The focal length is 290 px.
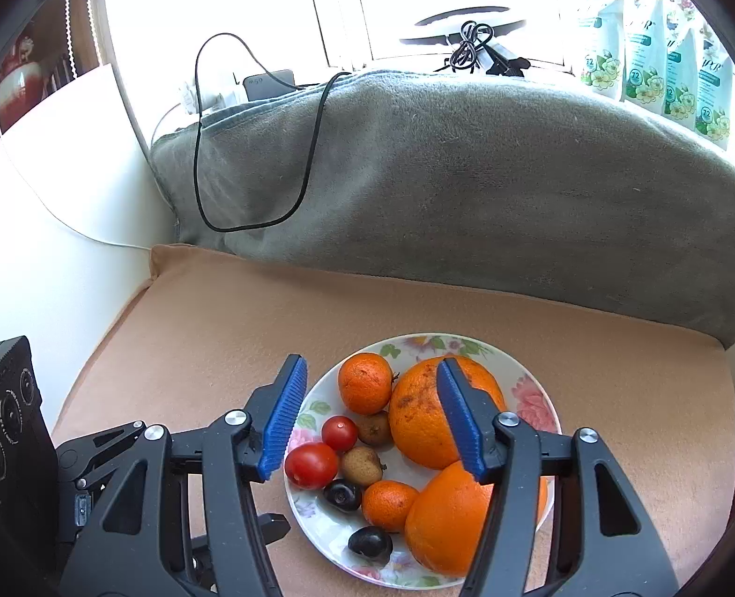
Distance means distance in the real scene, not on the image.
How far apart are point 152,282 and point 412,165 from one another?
0.456 metres

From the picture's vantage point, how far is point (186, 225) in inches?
15.33

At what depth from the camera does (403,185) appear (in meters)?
0.186

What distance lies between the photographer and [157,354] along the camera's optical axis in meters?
0.285

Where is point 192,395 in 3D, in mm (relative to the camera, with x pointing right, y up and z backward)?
(-176, -99, -241)

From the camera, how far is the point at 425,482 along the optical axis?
0.526ft

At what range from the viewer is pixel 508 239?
19.2 centimetres

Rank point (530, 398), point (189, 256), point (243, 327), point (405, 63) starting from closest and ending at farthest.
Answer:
1. point (530, 398)
2. point (243, 327)
3. point (189, 256)
4. point (405, 63)

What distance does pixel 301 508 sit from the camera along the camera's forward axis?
5.47 inches

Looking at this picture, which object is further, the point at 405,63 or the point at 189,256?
the point at 405,63

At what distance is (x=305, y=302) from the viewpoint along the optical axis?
295 millimetres

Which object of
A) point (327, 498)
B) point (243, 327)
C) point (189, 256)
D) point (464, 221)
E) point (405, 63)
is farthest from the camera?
point (405, 63)

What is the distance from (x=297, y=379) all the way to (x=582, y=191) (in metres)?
0.195

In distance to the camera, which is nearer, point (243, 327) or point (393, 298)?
point (393, 298)

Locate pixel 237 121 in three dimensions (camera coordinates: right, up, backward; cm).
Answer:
(-11.6, 15.6, -20.3)

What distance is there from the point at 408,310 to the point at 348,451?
0.136m

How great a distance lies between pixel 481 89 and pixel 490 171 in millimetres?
54

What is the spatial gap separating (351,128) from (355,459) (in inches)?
8.84

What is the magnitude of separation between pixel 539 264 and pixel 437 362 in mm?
116

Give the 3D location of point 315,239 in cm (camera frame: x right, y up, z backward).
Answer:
(-4.8, 5.4, -25.6)

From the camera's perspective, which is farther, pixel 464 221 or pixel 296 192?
pixel 296 192

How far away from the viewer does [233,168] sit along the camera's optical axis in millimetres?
241

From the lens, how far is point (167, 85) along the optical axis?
290mm
